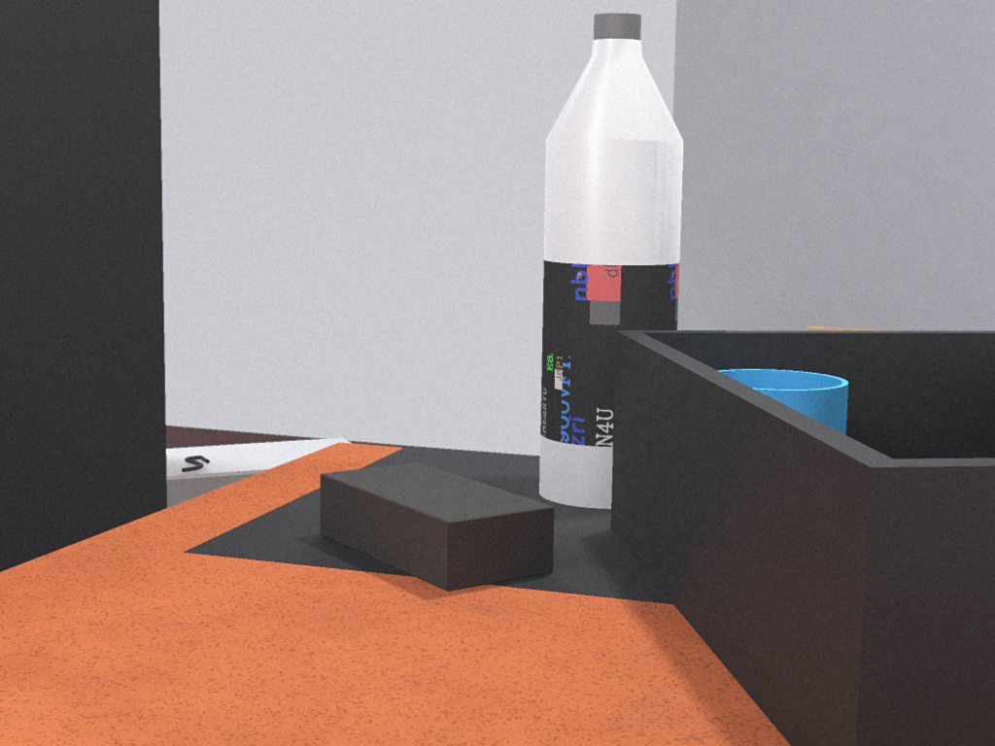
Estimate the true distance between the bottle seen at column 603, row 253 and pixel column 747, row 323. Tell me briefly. Estimated: 4.63 metres.
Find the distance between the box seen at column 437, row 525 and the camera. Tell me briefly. I'd say 0.75 metres.
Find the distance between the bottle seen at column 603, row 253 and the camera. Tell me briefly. That's 0.92 metres.
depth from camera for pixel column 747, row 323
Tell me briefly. I'd estimate 5.46 metres.
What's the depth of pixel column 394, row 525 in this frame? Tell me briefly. The camera is 0.79 metres from pixel column 394, row 525.
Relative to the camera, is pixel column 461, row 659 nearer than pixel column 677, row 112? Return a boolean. true
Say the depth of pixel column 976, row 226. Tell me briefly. Approximately 4.35 metres.
